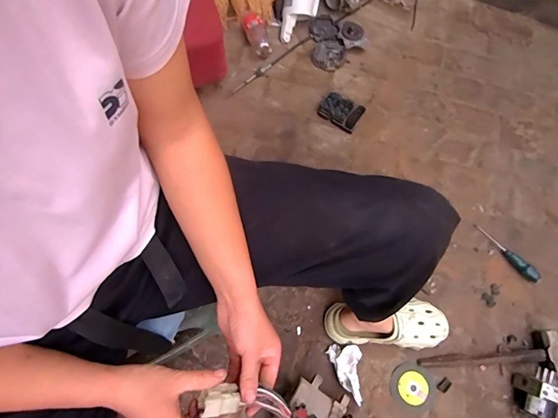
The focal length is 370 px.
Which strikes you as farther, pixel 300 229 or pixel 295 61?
pixel 295 61

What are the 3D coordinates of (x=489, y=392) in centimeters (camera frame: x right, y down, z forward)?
(47.3, 41.1, 82.9)

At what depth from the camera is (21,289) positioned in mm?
273

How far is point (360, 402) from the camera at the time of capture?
78.5 cm

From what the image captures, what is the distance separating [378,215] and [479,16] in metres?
1.286

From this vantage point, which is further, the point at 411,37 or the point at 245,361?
the point at 411,37

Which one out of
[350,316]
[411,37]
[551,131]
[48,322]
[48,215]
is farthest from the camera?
[411,37]

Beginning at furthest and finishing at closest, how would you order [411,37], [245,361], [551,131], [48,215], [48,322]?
[411,37] > [551,131] > [245,361] > [48,322] > [48,215]

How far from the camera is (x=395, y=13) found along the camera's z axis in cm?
131.5

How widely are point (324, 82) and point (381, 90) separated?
18.0cm

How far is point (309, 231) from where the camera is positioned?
0.459 metres

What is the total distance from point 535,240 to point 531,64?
652 mm

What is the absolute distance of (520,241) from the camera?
0.966 metres

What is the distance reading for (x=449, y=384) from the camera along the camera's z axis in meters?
0.825

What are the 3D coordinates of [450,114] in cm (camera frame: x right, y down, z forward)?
(53.5, -29.5, 115.6)

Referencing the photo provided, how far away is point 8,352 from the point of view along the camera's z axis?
34.9 cm

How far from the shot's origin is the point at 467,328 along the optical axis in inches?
34.65

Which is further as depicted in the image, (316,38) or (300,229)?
(316,38)

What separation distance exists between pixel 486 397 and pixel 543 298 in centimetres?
28.9

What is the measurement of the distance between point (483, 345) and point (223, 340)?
608mm

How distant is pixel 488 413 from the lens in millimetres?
806

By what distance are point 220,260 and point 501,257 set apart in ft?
2.718

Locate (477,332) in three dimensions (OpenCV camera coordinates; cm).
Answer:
(47.1, 29.3, 87.7)
